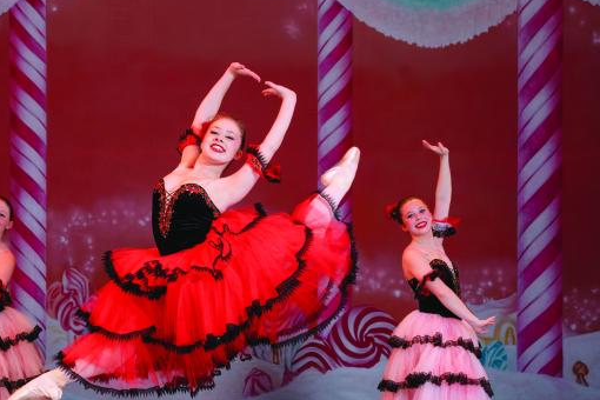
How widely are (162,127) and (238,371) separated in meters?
1.62

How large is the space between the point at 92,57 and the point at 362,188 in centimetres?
191

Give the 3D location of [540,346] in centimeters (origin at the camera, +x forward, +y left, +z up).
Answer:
(711, -152, -93)

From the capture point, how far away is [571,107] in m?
7.23

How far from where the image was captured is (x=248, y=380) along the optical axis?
6.99 m

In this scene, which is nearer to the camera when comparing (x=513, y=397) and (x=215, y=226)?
(x=215, y=226)

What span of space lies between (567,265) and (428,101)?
137cm

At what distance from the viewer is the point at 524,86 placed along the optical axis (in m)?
7.21

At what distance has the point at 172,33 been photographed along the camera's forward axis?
23.1 feet

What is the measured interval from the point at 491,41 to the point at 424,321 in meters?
2.83

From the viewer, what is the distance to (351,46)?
7.12 metres

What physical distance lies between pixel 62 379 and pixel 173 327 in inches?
17.6

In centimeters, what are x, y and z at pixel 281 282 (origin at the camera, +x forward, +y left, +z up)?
(395, 7, -30)

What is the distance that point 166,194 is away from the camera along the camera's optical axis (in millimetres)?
4179

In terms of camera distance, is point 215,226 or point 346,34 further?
point 346,34

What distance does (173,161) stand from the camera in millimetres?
7003

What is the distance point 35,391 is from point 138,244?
10.0 ft

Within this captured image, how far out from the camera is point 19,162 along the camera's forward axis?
687 cm

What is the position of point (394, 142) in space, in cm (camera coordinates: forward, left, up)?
(713, -60, 36)

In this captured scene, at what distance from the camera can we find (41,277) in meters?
6.83

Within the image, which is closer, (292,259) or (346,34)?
(292,259)
